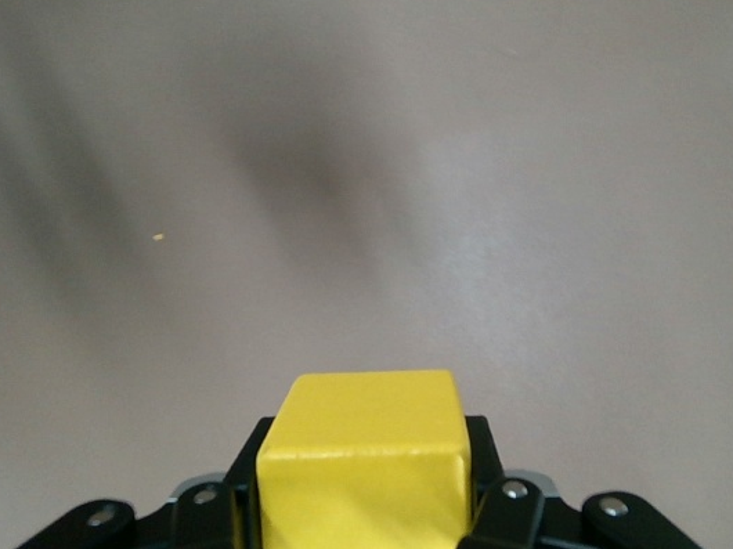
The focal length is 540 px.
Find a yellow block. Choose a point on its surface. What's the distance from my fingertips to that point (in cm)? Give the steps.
Where the fingertips would meet: pixel (373, 441), depth ~ 16.4 cm
Yellow block: pixel (364, 458), depth ~ 11.7 cm
Ahead = object depth - fingertip depth = 11.7 - 16.4 = -4.7 cm
Right of the fingertips ~ 0.1 cm
Down from the fingertips ~ -1.3 cm
Distance = sqrt(ahead**2 + right**2 + down**2) = sqrt((-4.7)**2 + 0.1**2 + (-1.3)**2) = 4.9 cm
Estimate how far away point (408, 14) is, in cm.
38.6
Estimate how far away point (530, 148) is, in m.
0.40
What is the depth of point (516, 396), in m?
0.42
